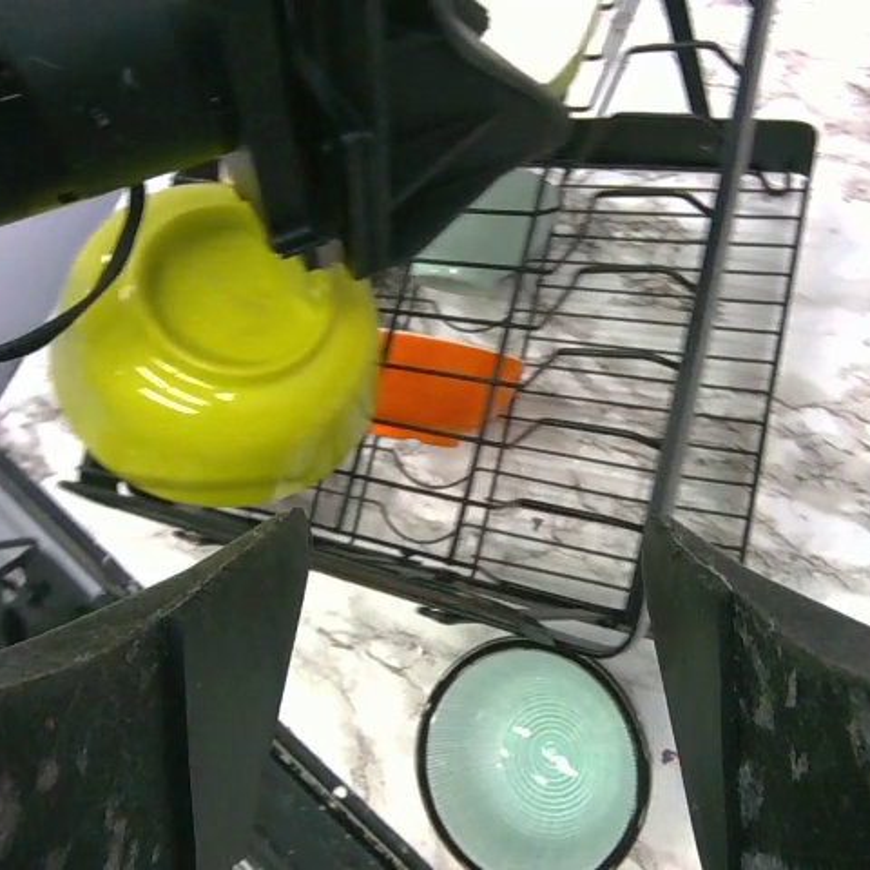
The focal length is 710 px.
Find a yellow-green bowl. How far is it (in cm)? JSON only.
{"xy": [216, 379], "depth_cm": 20.6}
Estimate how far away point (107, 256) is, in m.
0.207
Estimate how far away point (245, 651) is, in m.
0.115
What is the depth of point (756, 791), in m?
0.084
